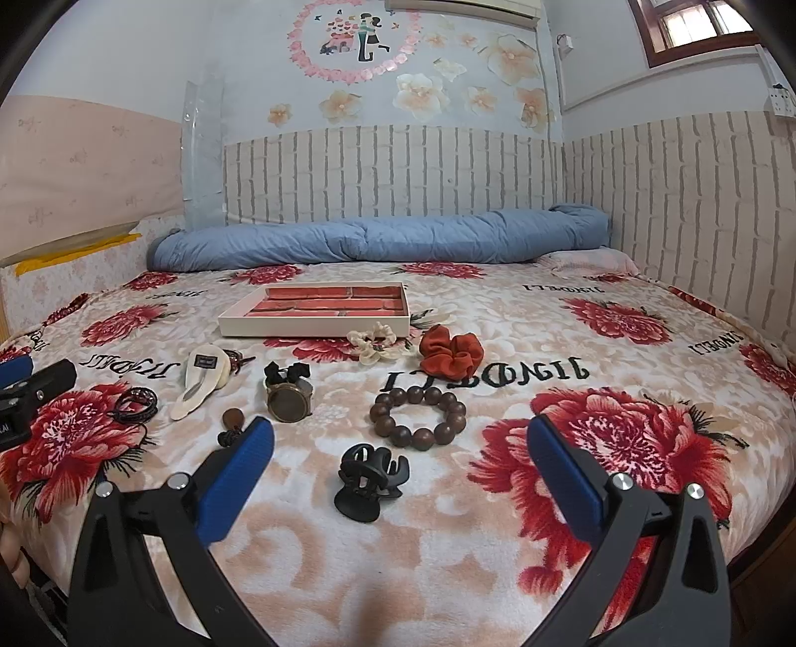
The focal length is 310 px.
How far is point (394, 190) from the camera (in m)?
1.40
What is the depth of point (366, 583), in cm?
13.0
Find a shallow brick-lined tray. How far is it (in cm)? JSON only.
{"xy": [288, 308], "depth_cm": 60.8}
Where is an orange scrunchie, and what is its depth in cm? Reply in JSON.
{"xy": [454, 358], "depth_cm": 37.6}
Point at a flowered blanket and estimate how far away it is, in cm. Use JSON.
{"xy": [653, 385], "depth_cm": 30.3}
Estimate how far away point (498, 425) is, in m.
0.27
